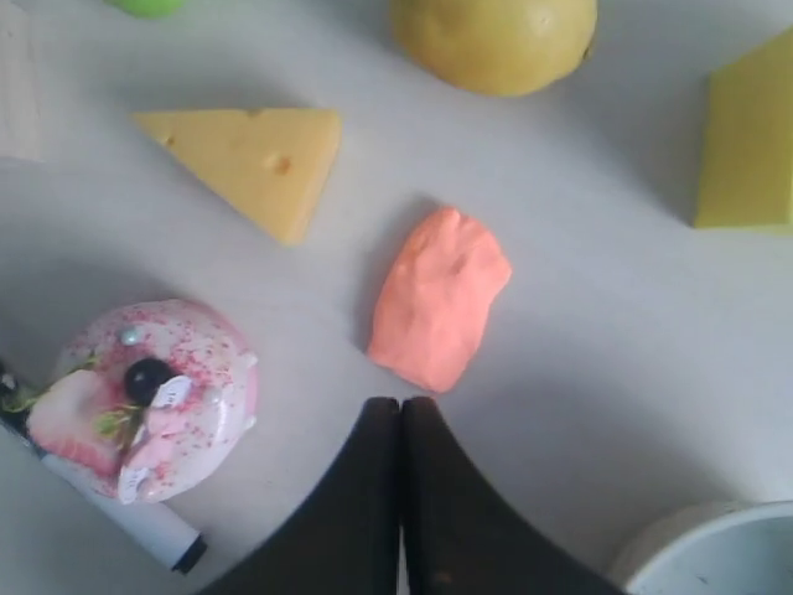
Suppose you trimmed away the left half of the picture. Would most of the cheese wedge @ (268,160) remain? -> no
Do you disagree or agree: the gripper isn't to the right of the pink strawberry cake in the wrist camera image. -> disagree
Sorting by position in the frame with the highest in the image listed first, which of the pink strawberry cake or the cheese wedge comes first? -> the cheese wedge
